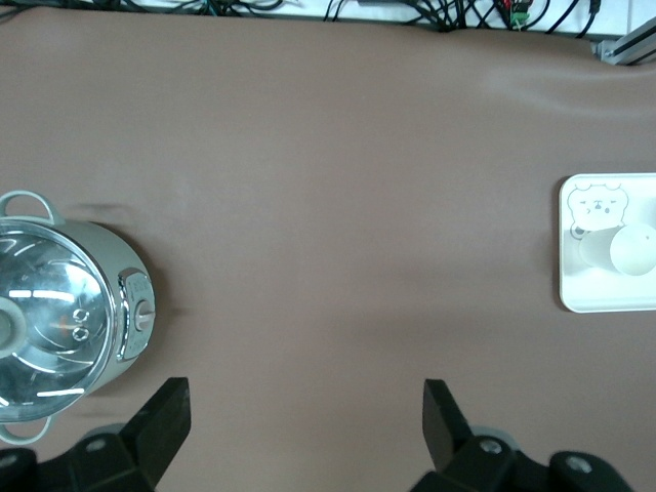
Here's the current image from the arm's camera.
Does the gap between the lens and the tray near (586, 297) exceed 0.9 m? Write 1 for yes and 0 for no.

0

Does the gap between the lens and the point at (446, 415) exceed 0.2 m? Write 1 for yes and 0 for no.

0

Does the gap between the lens and the point at (376, 87) exceed 0.35 m? Write 1 for yes and 0 for no.

1

Does the gap between the lens and the point at (378, 318) exceed 0.33 m? Write 1 for yes and 0 for no.

1

Does the gap between the lens and the point at (98, 279) exceed 0.2 m? Write 1 for yes and 0 for no.

1

Does the gap between the lens and the point at (170, 127) exceed 0.4 m? Write 1 for yes and 0 for no.

1

